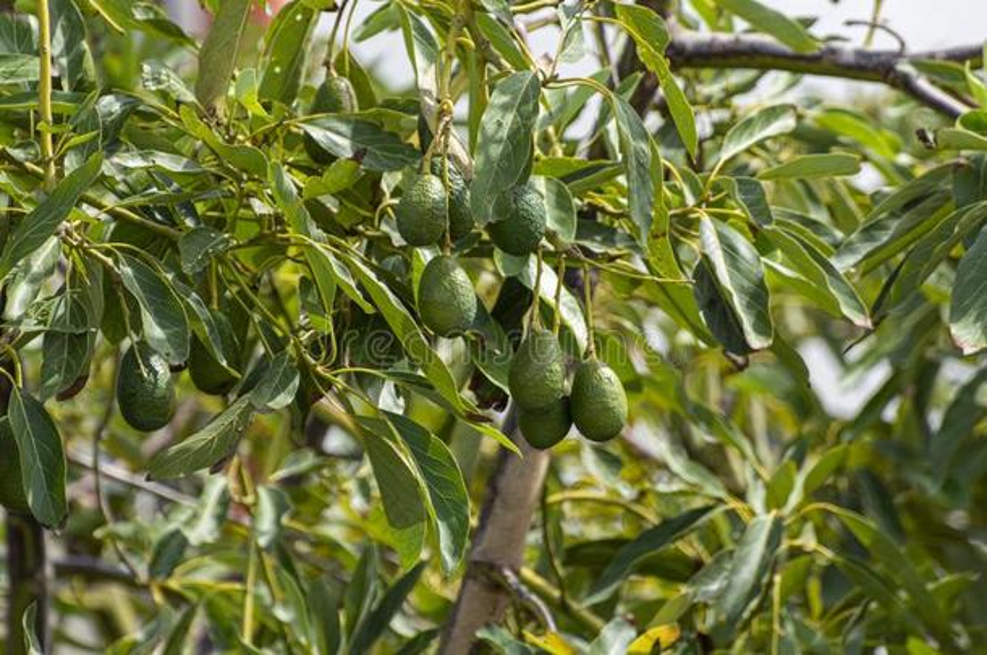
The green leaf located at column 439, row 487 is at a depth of 272 centimetres.
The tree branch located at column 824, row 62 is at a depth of 361 centimetres.
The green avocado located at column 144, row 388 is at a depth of 271 centimetres.
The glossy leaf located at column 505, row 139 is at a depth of 260 centimetres.
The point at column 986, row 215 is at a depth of 297 centimetres.
